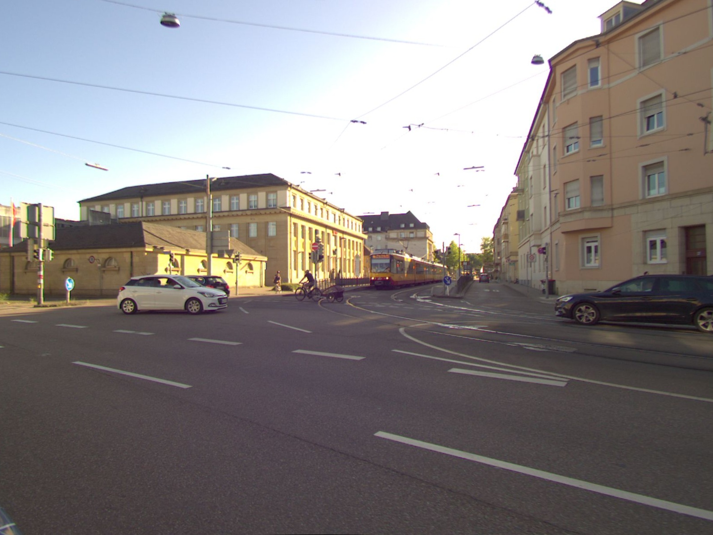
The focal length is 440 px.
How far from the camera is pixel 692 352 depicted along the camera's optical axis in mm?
8186

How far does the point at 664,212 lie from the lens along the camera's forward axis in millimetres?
23553

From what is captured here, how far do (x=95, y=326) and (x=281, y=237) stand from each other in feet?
151

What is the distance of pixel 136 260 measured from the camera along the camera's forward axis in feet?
108

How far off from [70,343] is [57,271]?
104ft

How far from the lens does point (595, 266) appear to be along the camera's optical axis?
27395 millimetres

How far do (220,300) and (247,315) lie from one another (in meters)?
1.35

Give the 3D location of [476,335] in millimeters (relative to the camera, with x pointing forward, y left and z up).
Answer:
(10053, -2626, -1462)

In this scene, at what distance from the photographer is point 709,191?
21.6 metres

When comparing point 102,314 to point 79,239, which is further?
point 79,239

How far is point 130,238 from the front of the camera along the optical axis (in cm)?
3415

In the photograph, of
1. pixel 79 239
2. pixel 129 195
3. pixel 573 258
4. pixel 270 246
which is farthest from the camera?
pixel 129 195

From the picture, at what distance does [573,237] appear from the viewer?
2894 cm

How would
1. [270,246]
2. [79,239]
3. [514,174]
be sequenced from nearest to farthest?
1. [79,239]
2. [270,246]
3. [514,174]

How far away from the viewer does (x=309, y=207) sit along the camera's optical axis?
6686cm

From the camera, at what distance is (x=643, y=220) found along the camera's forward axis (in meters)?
24.6

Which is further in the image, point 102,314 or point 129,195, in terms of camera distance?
point 129,195

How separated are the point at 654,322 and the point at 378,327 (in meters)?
7.28

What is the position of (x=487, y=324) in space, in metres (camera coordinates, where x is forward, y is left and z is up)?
(12.45, -3.55, -1.52)

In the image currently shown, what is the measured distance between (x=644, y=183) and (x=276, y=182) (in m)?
44.9

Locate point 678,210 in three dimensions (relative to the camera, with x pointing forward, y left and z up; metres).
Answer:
(22.92, -15.58, 2.72)

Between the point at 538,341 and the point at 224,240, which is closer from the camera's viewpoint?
the point at 538,341

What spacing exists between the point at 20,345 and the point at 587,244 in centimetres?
2878
